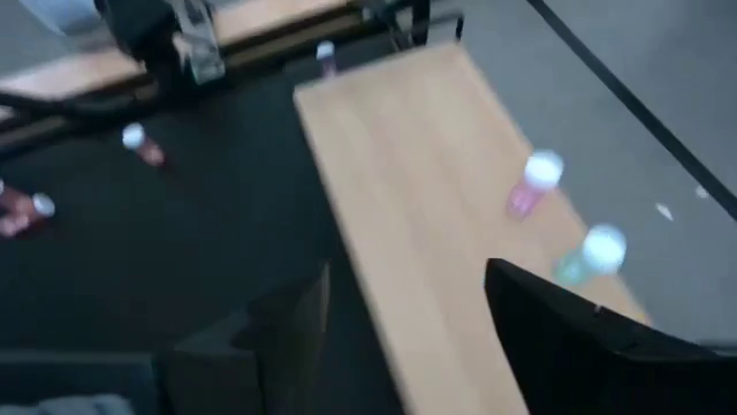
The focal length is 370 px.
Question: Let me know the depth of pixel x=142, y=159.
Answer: 56.4 centimeters

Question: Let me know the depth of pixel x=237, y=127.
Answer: 58.0 centimeters

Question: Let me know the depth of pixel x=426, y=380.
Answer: 27.9 centimeters

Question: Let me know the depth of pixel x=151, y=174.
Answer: 55.1 centimeters

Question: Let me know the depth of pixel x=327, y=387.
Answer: 41.4 centimeters

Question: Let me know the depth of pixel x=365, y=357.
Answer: 42.6 centimeters

